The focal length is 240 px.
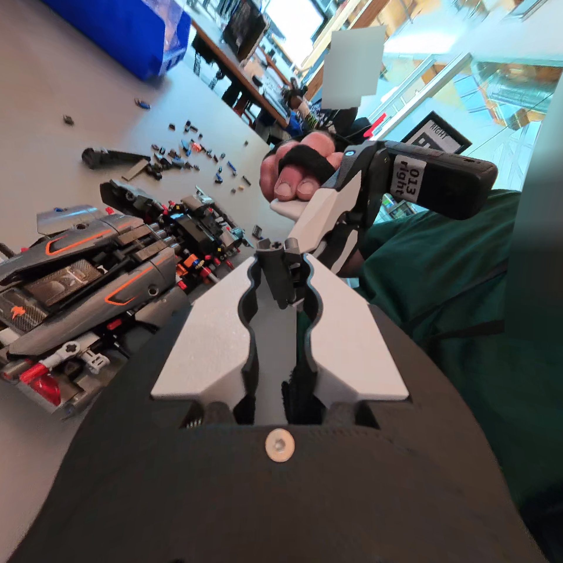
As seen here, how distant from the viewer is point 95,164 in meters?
0.258

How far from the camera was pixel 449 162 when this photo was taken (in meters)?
0.188

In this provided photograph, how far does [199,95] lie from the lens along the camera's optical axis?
578 mm

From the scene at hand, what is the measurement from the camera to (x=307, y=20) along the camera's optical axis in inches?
164.95

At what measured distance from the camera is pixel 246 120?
7.438 ft

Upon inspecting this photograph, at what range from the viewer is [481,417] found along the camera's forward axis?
0.786 ft

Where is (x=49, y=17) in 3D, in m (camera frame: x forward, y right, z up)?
(0.343, -0.338, 0.384)

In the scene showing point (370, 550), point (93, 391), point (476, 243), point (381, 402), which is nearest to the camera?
point (370, 550)

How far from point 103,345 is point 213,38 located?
1901mm

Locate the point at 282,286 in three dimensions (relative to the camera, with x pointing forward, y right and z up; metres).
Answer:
(0.146, 0.000, -0.003)

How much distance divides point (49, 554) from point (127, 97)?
514 millimetres

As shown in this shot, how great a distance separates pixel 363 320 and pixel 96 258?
0.173 m

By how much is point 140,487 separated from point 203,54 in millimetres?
2042

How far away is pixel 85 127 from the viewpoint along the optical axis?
0.930ft

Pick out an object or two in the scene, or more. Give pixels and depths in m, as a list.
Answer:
- bright blue bin (122, 33): 0.377 m
- car (91, 286): 0.145 m
- pale grey table (45, 91): 0.271 m
- sleeve (442, 289): 0.327 m

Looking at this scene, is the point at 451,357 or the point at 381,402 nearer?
the point at 381,402

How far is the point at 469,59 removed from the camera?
3193 mm

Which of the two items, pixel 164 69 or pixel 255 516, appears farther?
pixel 164 69
